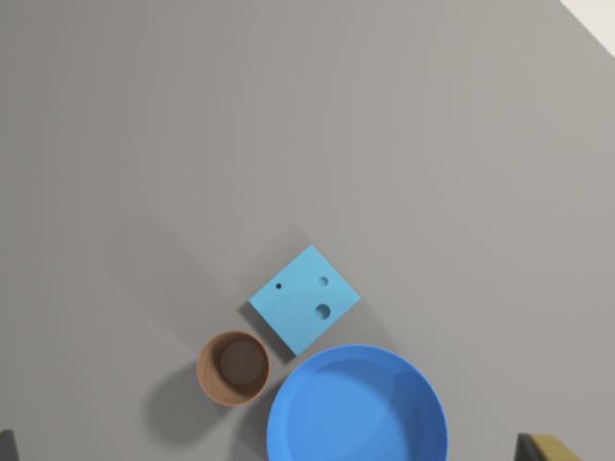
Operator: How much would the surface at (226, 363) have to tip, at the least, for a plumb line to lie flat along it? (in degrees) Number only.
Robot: 88
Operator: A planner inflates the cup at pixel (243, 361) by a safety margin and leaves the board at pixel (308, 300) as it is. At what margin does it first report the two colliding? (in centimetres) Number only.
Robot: 1.7
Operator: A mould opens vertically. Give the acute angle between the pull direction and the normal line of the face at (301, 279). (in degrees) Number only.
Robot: 0
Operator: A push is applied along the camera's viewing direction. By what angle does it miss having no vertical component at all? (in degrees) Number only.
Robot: 79
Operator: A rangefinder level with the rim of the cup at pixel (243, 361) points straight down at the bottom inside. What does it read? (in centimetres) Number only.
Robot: 4.6
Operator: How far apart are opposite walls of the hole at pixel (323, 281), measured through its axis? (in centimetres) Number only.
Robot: 0.9
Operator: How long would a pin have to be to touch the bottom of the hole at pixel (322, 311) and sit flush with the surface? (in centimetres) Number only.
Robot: 0.7
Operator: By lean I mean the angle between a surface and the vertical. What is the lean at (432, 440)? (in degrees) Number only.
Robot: 33
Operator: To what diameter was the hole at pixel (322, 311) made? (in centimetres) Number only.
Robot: 1.3
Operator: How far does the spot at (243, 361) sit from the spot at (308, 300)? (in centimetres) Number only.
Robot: 7.7
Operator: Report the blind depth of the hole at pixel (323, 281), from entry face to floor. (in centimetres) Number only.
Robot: 0.3
